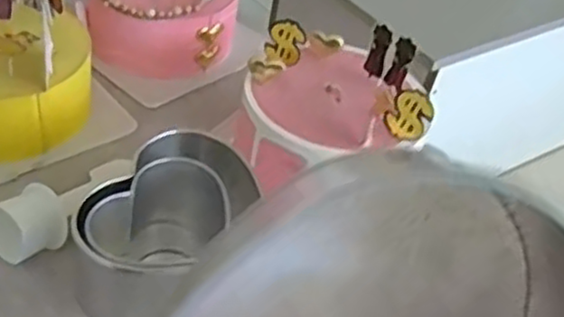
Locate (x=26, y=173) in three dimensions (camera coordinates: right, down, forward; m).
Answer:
(-0.245, 0.015, 0.661)

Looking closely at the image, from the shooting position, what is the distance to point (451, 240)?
12.92 inches

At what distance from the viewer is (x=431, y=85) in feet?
3.590

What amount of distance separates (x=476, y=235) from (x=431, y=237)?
0.063ft

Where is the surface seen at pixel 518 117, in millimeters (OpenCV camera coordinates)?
(420, -74, 1355)

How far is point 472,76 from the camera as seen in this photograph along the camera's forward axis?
114.2 cm

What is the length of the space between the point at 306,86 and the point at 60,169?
263 millimetres

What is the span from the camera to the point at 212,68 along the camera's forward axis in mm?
833

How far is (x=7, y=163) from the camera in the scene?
0.656 meters

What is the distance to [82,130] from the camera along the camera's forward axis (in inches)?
27.92

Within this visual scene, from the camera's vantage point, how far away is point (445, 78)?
111.3cm

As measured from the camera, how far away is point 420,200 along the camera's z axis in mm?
323

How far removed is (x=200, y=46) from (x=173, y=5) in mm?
63

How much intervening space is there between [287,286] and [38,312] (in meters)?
0.305

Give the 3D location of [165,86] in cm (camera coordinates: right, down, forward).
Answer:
(-13.2, -8.2, 79.7)

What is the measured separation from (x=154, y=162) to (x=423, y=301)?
315mm

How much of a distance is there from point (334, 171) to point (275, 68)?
385mm

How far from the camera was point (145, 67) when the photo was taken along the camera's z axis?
0.785 metres
